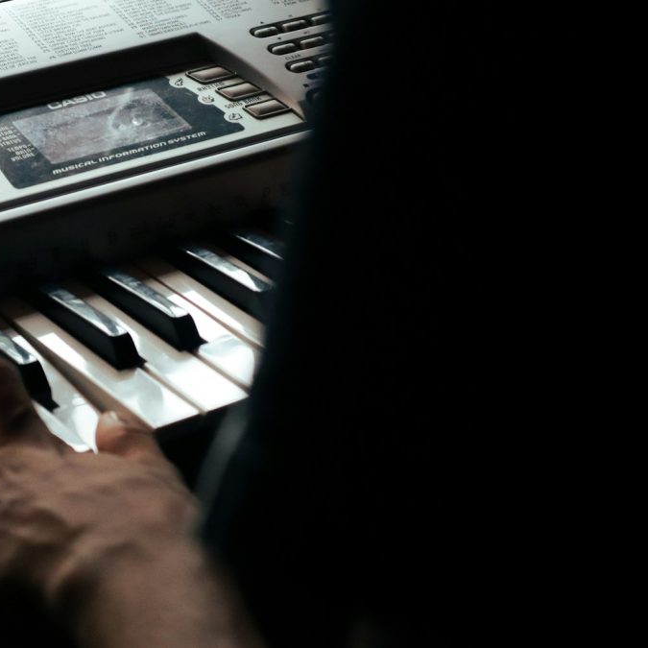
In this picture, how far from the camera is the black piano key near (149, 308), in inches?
38.6
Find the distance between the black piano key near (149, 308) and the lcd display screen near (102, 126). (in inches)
5.4
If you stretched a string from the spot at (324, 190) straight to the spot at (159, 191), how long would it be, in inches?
16.2
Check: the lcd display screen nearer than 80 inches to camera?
yep
